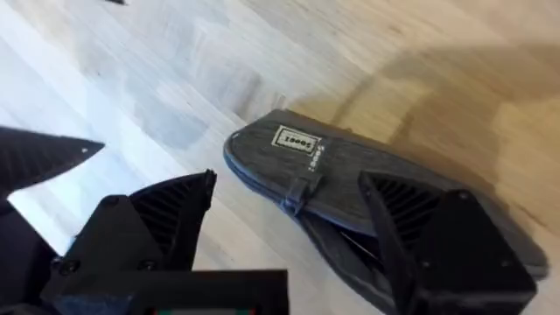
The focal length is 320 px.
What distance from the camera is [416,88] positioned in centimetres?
26.2

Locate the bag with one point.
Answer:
(385,183)

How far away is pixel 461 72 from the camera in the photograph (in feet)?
0.815

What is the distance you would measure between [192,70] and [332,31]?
0.151 metres

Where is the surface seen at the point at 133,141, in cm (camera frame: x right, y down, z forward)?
(-18.2, -1.4, 38.7)

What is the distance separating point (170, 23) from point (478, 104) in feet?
0.998

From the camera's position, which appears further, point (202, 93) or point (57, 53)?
point (57, 53)

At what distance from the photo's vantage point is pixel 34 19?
41.7 centimetres

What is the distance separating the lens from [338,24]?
0.278m

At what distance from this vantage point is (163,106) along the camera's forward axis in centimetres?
36.1

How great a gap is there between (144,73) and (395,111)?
0.274m

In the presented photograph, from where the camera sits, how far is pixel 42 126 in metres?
0.447

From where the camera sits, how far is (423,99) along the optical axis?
26.1 cm

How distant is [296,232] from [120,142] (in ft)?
0.802

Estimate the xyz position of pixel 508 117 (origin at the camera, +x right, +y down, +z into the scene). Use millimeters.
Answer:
(169, -27, 241)

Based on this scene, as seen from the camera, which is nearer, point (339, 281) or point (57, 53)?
point (339, 281)

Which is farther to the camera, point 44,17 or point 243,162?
point 44,17

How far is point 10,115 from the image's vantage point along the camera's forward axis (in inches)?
18.47
